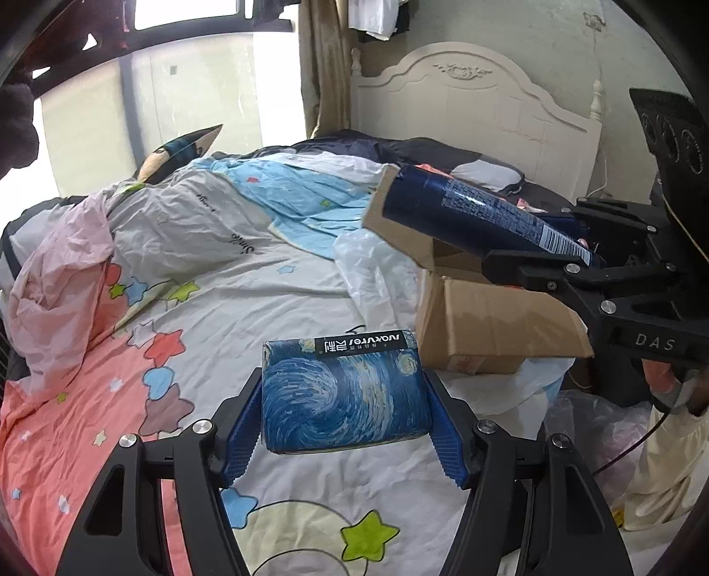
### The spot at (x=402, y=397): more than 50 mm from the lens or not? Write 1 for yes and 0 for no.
1

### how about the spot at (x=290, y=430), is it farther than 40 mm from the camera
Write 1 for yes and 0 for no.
1

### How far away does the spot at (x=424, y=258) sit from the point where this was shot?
252 mm.

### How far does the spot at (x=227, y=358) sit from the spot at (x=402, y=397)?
334 mm.

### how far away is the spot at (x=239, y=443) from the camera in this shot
74 mm.

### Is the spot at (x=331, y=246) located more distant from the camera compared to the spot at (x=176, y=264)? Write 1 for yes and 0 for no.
1

